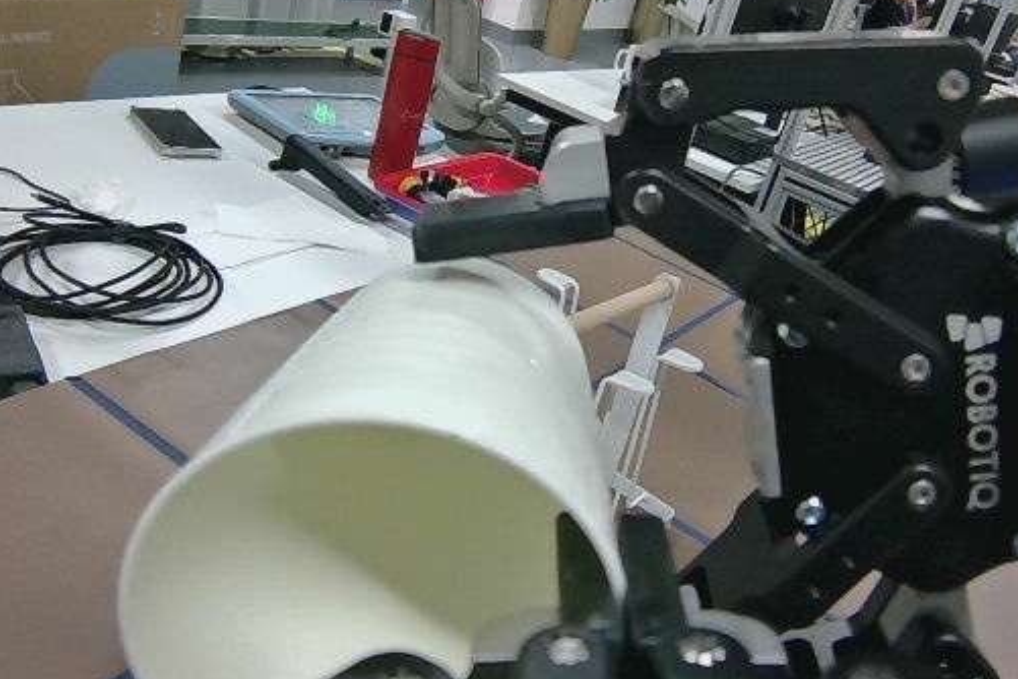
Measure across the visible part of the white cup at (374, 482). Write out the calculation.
Actual size ≈ 7.5 cm
Opposite edges: (138, 522), (599, 446)
Apparent size = √((599 − 138)² + (522 − 446)²) = 467 px
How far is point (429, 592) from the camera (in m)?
0.17
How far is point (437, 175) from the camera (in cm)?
135.8
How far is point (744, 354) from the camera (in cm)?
18.2
